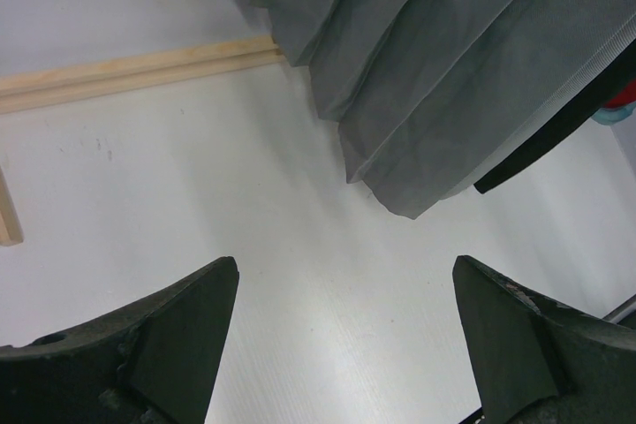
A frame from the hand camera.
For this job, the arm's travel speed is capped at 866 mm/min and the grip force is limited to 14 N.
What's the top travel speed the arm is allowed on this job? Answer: The arm's travel speed is capped at 866 mm/min.
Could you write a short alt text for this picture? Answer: A robot gripper's two dark fingers reach over a white surface with grey pleated fabric and pale wooden strips nearby.
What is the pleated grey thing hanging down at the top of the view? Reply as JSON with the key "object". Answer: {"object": "folded grey fabric"}
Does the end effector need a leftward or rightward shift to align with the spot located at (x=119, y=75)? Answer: Left
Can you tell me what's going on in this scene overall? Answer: The camera looks down past two dark gripper fingers at a mostly bare white surface. Grey material hangs in folds from the top, pale wooden strips lie along the top left and left edge, and a bit of something red and light blue peeks in at the right. The gripper doesn't appear to be holding anything.
